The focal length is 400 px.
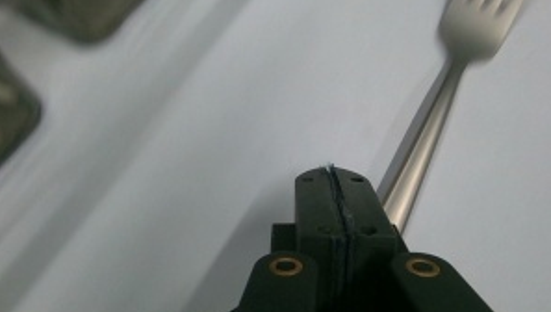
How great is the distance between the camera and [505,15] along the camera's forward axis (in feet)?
0.496

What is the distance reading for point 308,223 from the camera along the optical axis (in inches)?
3.07

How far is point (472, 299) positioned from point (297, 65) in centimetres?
9.8

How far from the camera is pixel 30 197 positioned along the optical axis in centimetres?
11.7

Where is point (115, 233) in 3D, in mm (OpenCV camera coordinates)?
(-44, 22, 113)

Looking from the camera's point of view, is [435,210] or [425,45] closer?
[435,210]

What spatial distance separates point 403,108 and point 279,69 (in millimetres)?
44

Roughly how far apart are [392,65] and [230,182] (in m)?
0.069

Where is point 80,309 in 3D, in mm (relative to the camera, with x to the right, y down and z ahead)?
(-51, 40, 105)

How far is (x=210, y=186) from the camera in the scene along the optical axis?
120 millimetres

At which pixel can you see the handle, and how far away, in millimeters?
(418,153), 125 millimeters

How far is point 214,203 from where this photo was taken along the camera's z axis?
118mm

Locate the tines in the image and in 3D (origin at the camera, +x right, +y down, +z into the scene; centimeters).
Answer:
[488, 0], at (8.3, -6.0, 15.4)

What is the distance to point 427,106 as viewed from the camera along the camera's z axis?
133mm

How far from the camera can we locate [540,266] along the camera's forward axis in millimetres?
112

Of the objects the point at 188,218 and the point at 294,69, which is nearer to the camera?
the point at 188,218

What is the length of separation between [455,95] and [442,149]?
0.022 m

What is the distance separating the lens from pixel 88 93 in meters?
0.132
